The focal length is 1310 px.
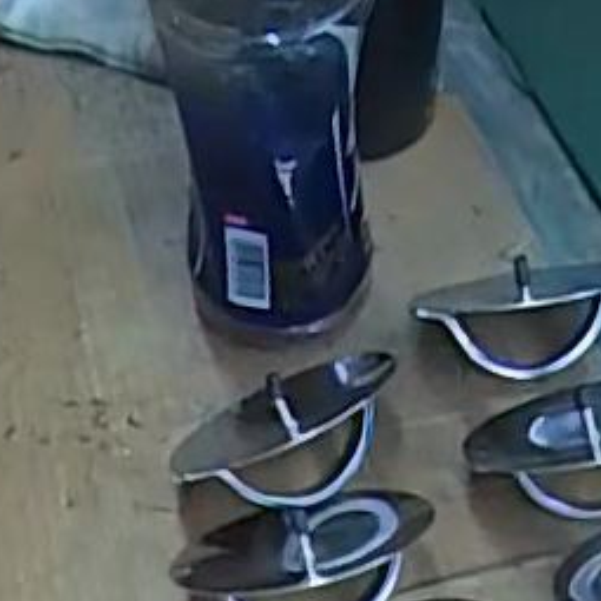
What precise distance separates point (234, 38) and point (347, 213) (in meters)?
0.09

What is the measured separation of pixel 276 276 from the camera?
47.2 cm

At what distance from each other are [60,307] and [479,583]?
0.658 feet

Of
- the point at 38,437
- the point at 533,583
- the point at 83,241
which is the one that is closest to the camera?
the point at 533,583

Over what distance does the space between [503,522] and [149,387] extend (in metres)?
0.14

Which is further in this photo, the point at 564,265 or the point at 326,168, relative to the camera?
the point at 564,265

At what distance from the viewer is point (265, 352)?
0.50m

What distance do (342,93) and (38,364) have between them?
0.569 feet

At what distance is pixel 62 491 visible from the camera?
46.6 centimetres

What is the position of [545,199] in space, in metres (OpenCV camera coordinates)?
(0.103, -0.042, 0.550)

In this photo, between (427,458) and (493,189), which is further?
(493,189)

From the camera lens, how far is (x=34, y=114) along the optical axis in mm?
607

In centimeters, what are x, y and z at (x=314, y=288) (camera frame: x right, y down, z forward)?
(0.5, -0.4, 47.3)

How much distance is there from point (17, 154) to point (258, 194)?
0.610ft

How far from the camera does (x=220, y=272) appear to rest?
1.556ft

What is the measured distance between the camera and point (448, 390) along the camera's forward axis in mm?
482

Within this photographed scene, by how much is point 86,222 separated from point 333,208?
140mm

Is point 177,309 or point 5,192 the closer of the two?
point 177,309

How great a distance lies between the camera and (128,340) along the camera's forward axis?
50.0cm

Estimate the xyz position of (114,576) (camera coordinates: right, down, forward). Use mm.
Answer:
(-63, 94, 442)

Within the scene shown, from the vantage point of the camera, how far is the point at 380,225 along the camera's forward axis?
0.55m

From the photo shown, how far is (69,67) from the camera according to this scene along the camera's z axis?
62.5 cm

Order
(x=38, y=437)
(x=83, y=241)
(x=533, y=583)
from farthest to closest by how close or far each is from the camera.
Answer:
1. (x=83, y=241)
2. (x=38, y=437)
3. (x=533, y=583)
